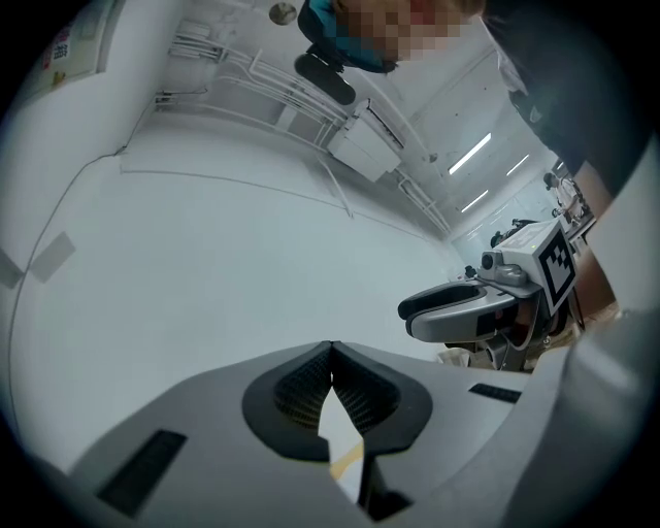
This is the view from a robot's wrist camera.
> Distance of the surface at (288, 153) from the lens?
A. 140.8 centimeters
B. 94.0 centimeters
A
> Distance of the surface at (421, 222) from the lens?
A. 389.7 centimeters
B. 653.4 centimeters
A
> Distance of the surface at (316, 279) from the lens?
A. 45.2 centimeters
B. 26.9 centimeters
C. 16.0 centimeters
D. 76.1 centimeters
D
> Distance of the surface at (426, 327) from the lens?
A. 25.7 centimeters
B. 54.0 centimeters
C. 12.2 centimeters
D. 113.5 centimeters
C
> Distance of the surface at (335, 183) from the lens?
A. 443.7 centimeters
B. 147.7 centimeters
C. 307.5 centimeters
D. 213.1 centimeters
B
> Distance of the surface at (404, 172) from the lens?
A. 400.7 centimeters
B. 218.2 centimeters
B
